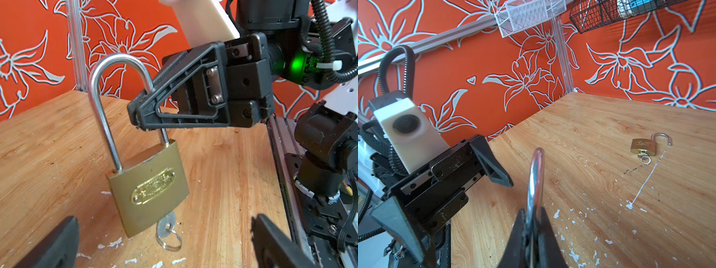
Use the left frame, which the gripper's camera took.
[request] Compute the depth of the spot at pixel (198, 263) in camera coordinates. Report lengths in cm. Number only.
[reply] 28.8
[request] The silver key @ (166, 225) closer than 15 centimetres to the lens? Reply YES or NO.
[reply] NO
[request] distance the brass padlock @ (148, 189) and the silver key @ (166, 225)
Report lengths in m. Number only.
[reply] 0.199
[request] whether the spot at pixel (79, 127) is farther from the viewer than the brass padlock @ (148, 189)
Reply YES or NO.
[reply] YES
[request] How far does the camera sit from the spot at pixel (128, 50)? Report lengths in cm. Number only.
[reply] 71.6
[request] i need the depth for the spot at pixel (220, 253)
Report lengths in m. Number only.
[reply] 0.301
